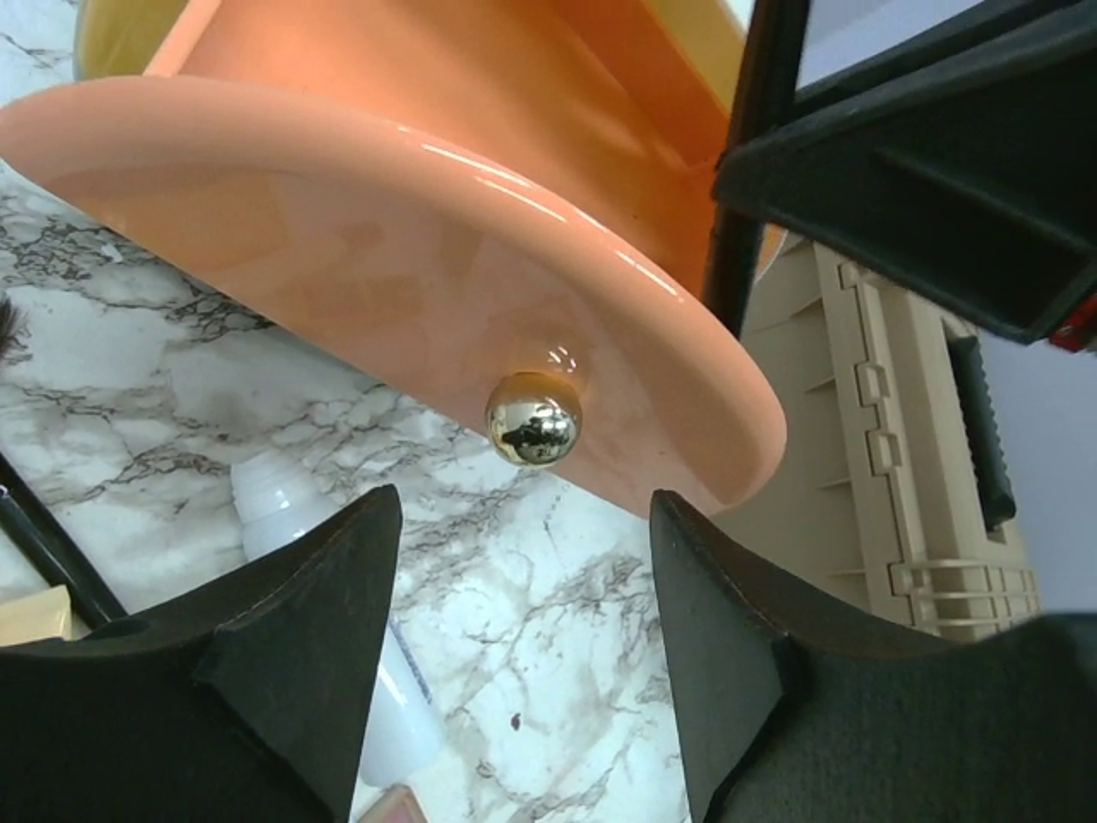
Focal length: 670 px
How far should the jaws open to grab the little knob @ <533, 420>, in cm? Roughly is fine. It measures about 2 cm.
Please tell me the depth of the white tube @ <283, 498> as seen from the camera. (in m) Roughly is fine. About 0.28 m from the camera.
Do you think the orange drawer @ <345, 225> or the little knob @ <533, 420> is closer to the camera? The orange drawer is closer.
